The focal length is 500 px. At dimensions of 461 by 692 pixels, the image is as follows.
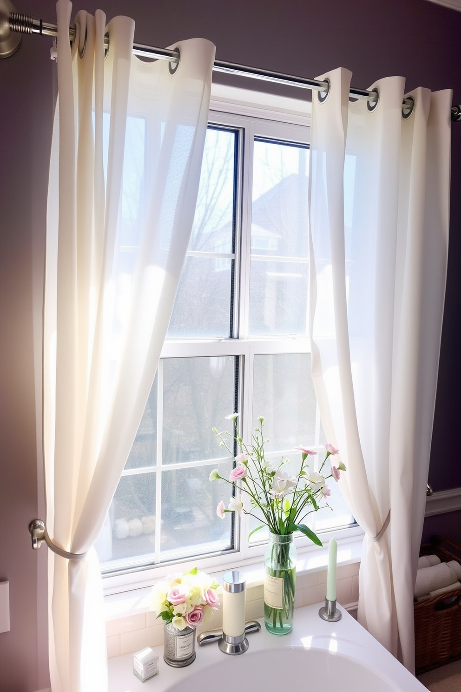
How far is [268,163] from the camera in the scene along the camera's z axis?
1.66 m

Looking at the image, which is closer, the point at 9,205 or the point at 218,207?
the point at 9,205

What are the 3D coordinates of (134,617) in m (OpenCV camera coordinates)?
(-0.27, 0.76, 1.40)

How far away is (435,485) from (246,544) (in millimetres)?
780

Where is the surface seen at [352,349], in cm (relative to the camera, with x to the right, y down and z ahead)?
(37, 1, 151)

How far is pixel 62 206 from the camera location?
110 centimetres

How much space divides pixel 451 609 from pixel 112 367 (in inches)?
54.1

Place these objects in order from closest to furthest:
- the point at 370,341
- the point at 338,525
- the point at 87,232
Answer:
the point at 87,232 < the point at 370,341 < the point at 338,525

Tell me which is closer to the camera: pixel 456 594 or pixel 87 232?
pixel 87 232

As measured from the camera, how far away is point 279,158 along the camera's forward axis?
1.68 meters

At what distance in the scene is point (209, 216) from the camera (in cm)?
158

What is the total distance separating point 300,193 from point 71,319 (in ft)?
3.17

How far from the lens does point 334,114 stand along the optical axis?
1.38m

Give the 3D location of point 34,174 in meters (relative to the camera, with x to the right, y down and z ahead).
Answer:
(-0.48, -0.42, 1.22)

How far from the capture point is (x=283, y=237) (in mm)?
1707

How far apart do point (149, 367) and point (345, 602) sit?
113 cm

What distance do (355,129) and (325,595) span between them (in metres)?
1.48

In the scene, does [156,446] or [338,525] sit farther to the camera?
[338,525]

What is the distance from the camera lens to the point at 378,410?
149cm

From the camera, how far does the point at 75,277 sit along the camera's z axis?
3.73ft

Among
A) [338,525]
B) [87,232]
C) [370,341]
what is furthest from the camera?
[338,525]

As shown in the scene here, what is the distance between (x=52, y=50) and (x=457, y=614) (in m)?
2.04

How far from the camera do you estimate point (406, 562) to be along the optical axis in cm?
153
